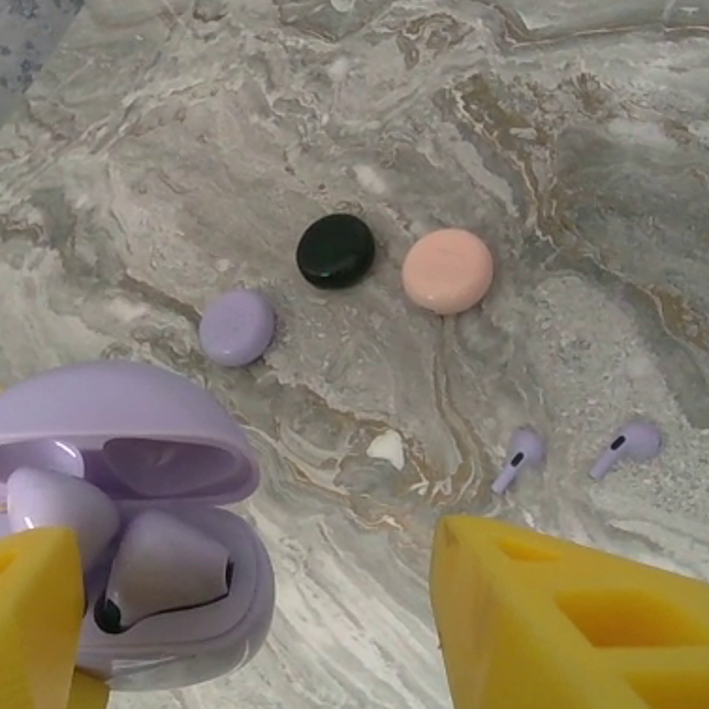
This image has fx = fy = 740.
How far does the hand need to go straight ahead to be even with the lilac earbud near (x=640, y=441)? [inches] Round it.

7 inches more.

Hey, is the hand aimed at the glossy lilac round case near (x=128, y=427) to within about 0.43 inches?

No

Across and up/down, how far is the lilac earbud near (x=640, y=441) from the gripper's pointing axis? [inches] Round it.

Move the gripper 7 inches right and 5 inches down.

